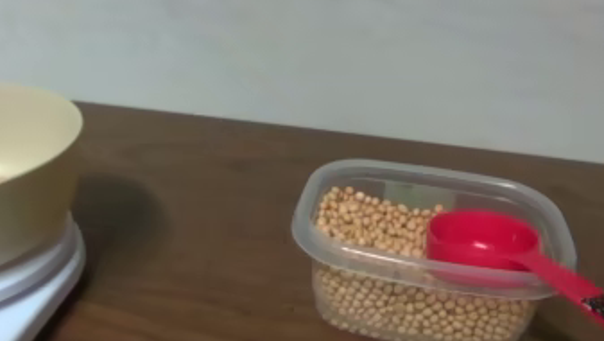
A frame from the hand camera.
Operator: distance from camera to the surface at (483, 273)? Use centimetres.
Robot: ~29.8 centimetres
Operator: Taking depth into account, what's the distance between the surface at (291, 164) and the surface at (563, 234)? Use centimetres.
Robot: ~27.3 centimetres
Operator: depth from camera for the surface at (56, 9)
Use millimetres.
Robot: ~618 millimetres
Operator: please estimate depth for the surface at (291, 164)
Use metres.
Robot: ~0.553 metres
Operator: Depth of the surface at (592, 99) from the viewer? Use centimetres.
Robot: ~57.5 centimetres
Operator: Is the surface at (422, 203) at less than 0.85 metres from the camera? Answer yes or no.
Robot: yes
